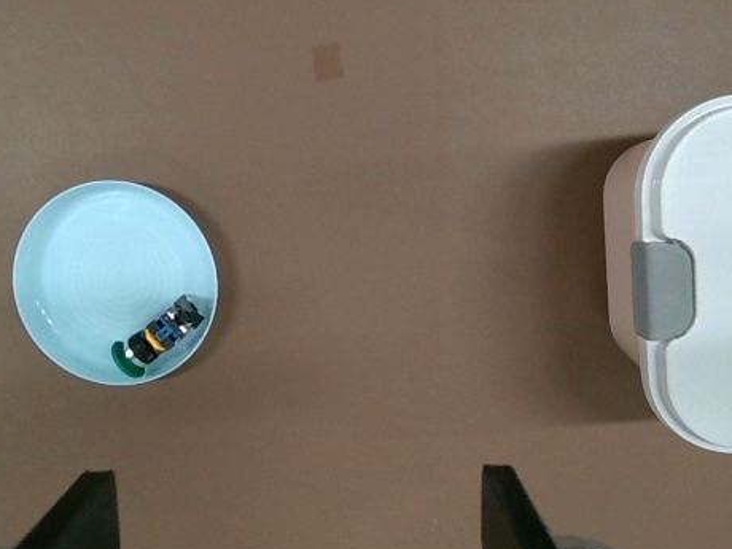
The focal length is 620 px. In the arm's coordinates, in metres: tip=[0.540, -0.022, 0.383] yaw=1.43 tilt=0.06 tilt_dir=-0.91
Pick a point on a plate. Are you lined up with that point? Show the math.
Plate: pixel (109, 253)
Going straight down, the gripper lands at: (349, 257)
Offset right in the picture ≈ -0.219 m
Offset up in the picture ≈ 0.007 m
Picture right, in the arm's axes = (cos(yaw), sin(yaw)) = (cos(1.43), sin(1.43)) = (0.140, 0.990)
Picture up, in the arm's axes = (-sin(yaw), cos(yaw)) = (-0.990, 0.140)
Move = offset right · picture right + offset up · picture up = -0.219 · (0.140, 0.990) + 0.007 · (-0.990, 0.140) = (-0.038, -0.216) m
New position = tip + move = (0.540, -0.022) + (-0.038, -0.216) = (0.502, -0.238) m
Length of the move = √((-0.038)² + (-0.216)²) = 0.219 m
Lined up (within 0.02 m)? 0.219 ≥ 0.02, so no
